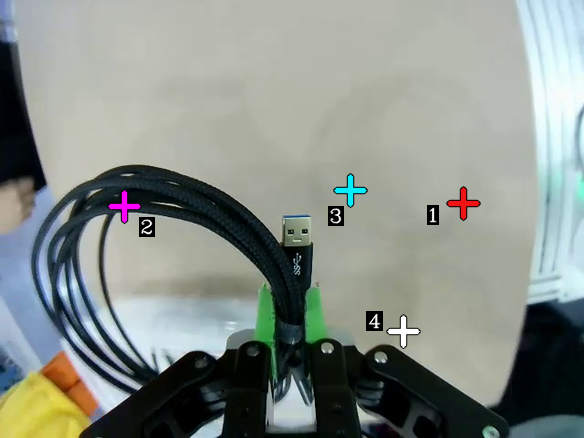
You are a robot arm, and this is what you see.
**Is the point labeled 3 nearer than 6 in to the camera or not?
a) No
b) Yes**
a)

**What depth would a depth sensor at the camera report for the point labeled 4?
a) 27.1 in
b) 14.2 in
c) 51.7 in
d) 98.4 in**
b)

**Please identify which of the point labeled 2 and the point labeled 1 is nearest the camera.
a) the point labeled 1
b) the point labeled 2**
b)

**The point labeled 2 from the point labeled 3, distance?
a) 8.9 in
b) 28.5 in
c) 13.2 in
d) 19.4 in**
a)

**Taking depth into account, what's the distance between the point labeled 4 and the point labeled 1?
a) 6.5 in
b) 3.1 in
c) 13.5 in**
a)

